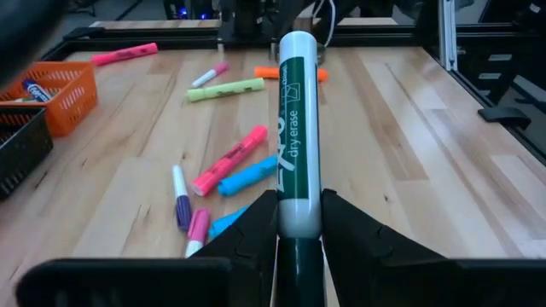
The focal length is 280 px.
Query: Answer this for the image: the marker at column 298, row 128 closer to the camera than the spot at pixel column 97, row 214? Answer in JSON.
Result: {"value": true}
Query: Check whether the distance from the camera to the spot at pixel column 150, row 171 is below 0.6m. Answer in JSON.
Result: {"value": true}
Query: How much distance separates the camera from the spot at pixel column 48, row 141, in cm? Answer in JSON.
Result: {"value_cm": 32.7}
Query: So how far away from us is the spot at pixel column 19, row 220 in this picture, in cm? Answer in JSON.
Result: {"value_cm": 26.8}
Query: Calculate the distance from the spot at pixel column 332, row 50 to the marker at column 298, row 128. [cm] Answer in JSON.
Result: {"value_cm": 50.9}
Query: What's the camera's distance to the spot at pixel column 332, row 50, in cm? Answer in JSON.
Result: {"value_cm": 56.2}
